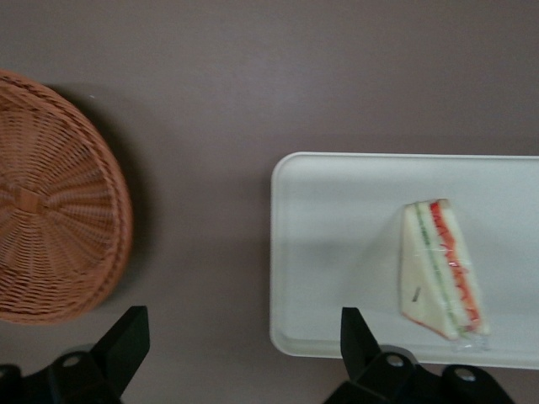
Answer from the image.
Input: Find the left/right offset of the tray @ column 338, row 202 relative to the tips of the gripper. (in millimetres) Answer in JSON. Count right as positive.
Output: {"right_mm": 90}
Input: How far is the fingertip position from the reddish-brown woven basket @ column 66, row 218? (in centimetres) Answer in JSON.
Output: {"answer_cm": 34.0}
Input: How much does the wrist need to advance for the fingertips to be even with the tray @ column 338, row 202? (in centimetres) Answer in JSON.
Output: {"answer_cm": 22.1}
